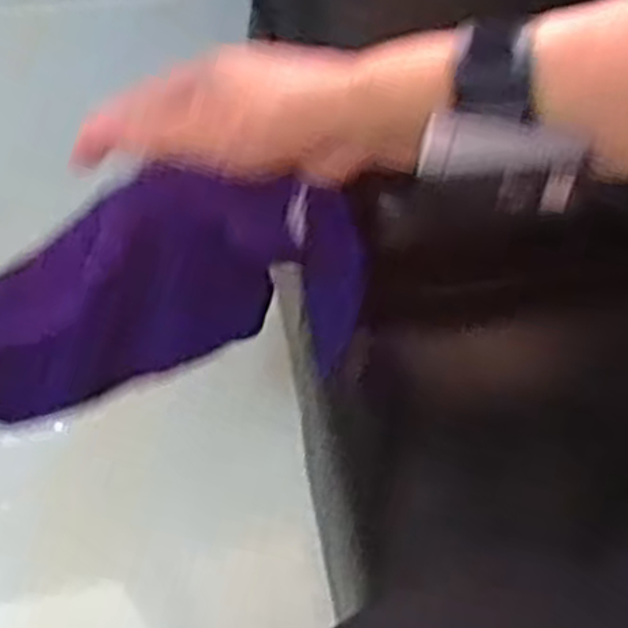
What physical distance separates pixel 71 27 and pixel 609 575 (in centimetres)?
58.5

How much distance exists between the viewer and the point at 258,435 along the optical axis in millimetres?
1589

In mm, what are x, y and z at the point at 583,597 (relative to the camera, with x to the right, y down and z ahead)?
(118, 123, 416)

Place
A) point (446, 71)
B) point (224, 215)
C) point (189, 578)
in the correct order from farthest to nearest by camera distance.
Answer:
1. point (189, 578)
2. point (224, 215)
3. point (446, 71)

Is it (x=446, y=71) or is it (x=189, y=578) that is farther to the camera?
(x=189, y=578)

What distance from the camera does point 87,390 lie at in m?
0.52

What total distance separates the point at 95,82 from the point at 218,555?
1053 millimetres

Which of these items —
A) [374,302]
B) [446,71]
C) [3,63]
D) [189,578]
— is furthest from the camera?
[189,578]

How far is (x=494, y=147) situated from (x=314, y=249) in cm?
14.9

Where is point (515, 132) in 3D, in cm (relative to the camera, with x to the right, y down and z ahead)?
(8.2, -7.4, 38.6)

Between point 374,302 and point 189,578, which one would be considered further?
point 189,578

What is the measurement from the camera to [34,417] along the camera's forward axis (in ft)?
1.76

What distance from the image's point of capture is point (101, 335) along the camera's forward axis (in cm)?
50.0

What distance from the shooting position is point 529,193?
0.39 meters

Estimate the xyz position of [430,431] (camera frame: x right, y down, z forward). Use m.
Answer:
(0.071, 0.071, 0.590)

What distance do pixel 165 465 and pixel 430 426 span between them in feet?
3.62

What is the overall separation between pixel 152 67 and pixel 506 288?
37.9 cm

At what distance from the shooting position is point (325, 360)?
528mm

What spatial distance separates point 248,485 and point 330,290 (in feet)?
3.79

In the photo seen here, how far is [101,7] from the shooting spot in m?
0.76

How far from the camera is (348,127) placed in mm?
421

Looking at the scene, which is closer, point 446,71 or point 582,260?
point 446,71

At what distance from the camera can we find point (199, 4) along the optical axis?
0.77 metres
